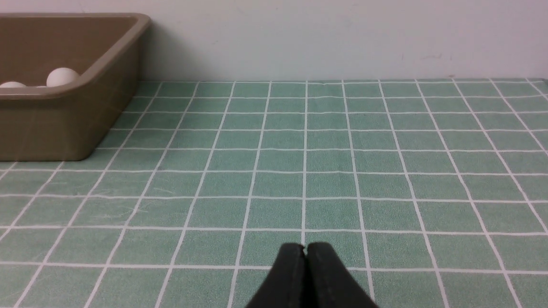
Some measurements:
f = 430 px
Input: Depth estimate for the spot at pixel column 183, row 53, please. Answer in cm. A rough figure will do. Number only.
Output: 58
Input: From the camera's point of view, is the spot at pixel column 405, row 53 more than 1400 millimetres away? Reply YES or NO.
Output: NO.
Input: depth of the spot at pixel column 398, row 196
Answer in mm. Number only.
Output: 379
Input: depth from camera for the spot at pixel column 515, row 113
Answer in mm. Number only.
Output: 495
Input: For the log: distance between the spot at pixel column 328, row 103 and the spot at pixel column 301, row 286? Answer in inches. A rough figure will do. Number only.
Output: 18
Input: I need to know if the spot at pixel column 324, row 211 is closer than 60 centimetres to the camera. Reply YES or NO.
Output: YES.
